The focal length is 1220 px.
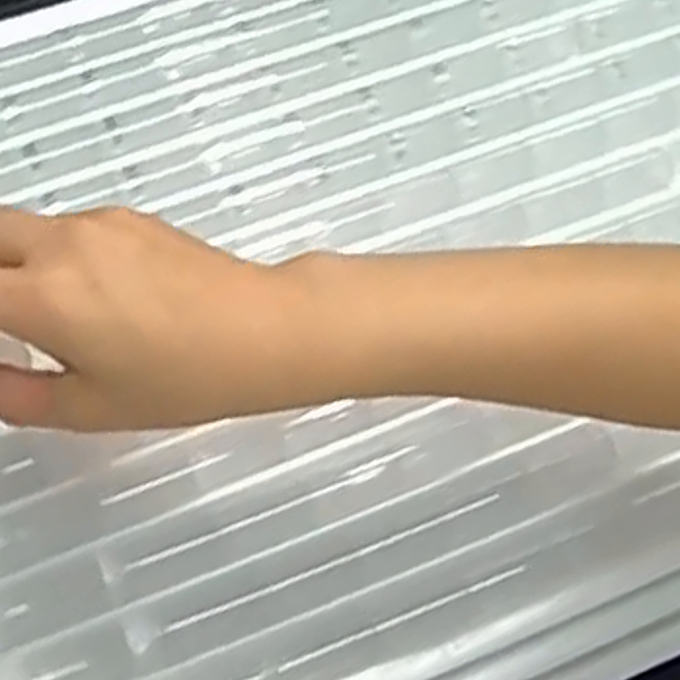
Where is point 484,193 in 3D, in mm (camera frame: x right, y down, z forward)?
(63, -64, 543)

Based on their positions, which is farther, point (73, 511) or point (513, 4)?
point (513, 4)

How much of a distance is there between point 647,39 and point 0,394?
0.352m

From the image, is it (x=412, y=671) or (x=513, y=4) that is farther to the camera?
(x=513, y=4)

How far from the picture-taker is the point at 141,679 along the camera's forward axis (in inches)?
16.96

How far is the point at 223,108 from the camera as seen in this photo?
54.0 cm

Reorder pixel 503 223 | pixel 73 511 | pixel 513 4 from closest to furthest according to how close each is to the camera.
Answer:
pixel 73 511 → pixel 503 223 → pixel 513 4

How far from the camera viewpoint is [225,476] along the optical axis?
0.468 meters

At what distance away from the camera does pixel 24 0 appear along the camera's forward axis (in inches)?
24.88

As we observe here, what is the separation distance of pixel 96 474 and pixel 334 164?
17.5 cm

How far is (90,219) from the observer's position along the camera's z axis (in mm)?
371

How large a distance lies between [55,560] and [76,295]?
132 millimetres

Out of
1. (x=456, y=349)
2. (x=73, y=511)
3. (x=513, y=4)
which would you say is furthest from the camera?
(x=513, y=4)

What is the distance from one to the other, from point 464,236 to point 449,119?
0.193 ft

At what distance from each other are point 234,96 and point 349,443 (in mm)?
172

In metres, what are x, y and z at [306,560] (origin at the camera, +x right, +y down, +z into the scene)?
(-0.013, 0.082, 0.454)

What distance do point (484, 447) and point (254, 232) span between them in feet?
0.437

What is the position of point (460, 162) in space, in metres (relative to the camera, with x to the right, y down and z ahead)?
(0.052, -0.078, 0.542)

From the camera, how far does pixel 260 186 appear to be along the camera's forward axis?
1.727 feet

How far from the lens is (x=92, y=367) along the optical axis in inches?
14.26

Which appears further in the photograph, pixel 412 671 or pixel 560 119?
pixel 560 119

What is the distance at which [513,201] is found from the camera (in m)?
0.536

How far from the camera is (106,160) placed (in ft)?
1.715
